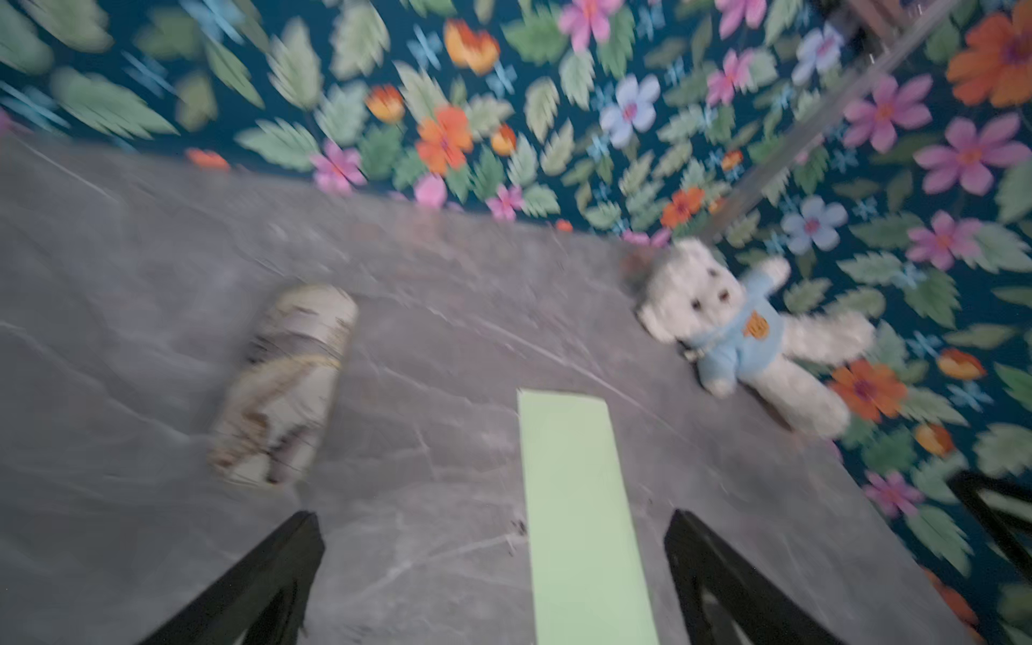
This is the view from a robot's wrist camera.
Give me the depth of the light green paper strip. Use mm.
289 mm
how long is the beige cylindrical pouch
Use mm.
146 mm
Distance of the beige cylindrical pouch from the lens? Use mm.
227 mm
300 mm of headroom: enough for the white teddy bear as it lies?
Yes
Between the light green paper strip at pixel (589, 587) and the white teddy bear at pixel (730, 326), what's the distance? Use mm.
385 mm
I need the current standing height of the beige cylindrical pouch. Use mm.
42 mm
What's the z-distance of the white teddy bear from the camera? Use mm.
505 mm
